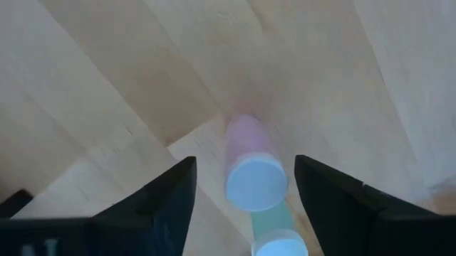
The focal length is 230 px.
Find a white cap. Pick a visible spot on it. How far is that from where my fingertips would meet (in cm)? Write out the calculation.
Where the fingertips would meet: at (249, 165), depth ≈ 10.9 cm
White cap: at (281, 242), depth ≈ 10.8 cm
Ahead = object depth − fingertip depth = 10.8 − 10.9 = -0.1 cm
Right of the fingertips ≈ 1.5 cm
Down from the fingertips ≈ 3.7 cm
Total distance = √(ahead² + right² + down²) = √((-0.1)² + 1.5² + 3.7²) = 4.0 cm
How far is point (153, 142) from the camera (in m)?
0.156
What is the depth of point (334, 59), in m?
0.135
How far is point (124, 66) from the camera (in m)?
0.137
